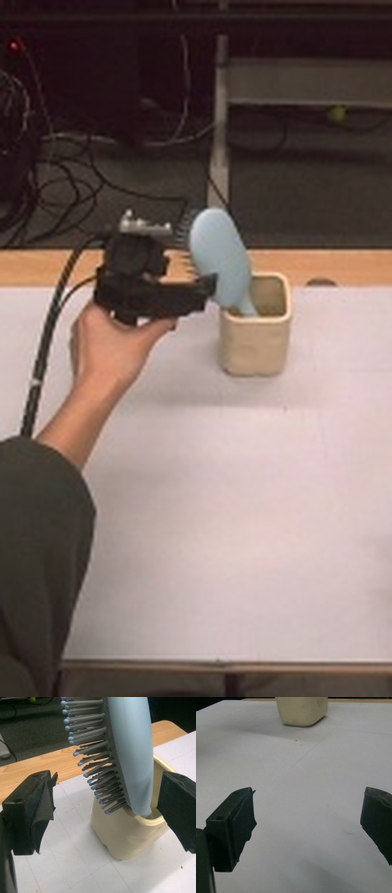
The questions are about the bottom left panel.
the hairbrush at (128, 749) vs the cup at (128, 832) closest	hairbrush
the point at (12, 820) distance from viewpoint (cm)	7.5
camera depth of the point at (149, 863) (cm)	24.1
the point at (142, 713) depth value (cm)	8.1
